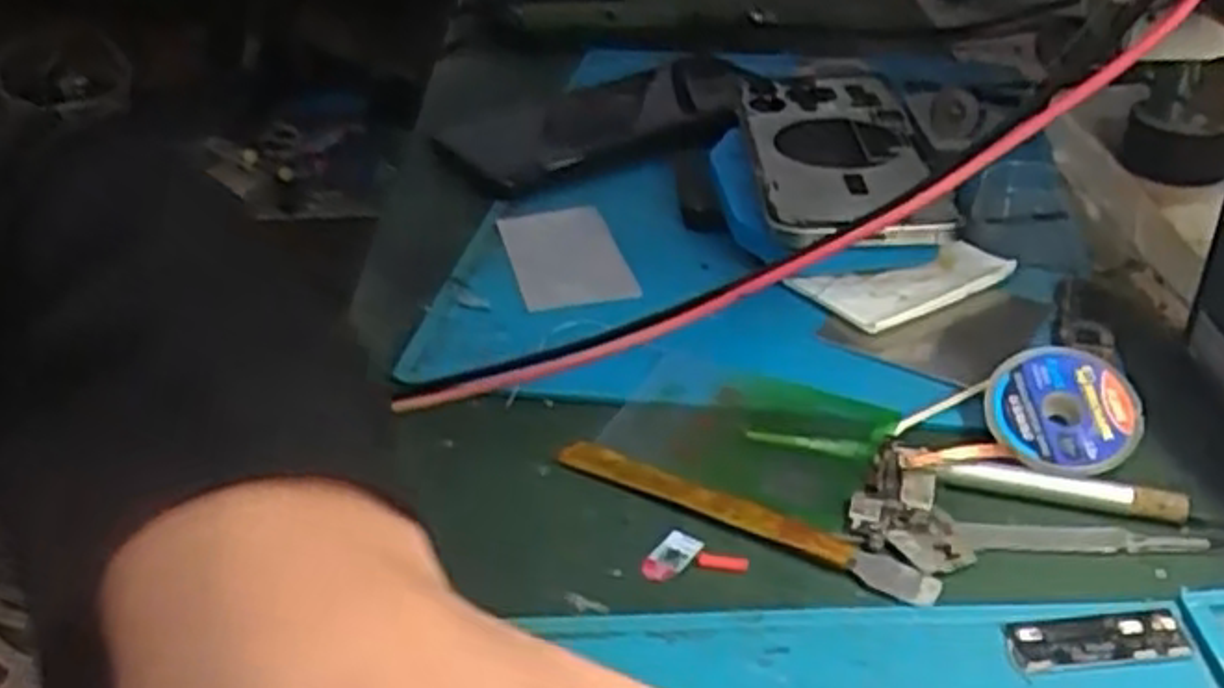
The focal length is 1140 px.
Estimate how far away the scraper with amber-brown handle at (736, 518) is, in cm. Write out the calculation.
Edges: (567, 447), (939, 596)
Real size ≈ 11.7 cm
Size in the image = √((939 - 567)² + (596 - 447)²) = 401 px
Distance = focal length × real size / size in the image = 1140 × 11.7 / 401 = 33.3 cm
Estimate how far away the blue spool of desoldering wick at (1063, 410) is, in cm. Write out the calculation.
Edges: (983, 410), (1143, 410)
Real size ≈ 5.0 cm
Size in the image = 1143 - 983 = 160 px
Distance = focal length × real size / size in the image = 1140 × 5.0 / 160 = 35.6 cm
